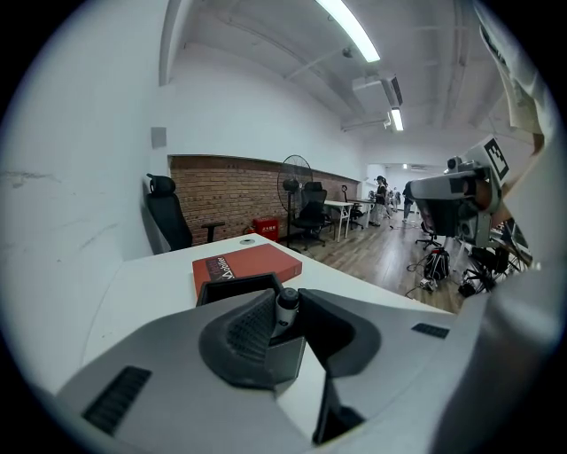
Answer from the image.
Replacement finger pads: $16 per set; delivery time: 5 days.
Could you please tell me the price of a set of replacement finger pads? $16 per set
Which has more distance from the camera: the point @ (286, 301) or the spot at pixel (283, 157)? The spot at pixel (283, 157).
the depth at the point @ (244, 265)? 0.32 m.
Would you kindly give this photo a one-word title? Workspace
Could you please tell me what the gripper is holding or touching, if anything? A small grey object with a rounded top
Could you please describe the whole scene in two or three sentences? A gripper reaches over a white table in a large, bright room with white walls, a brick-patterned lower wall and a wood-look floor. A flat reddish-orange item lies on the table, and black office chairs, a tall fan and more white tables are further back. Some people are visible in the distance, and robotic equipment is on the right.
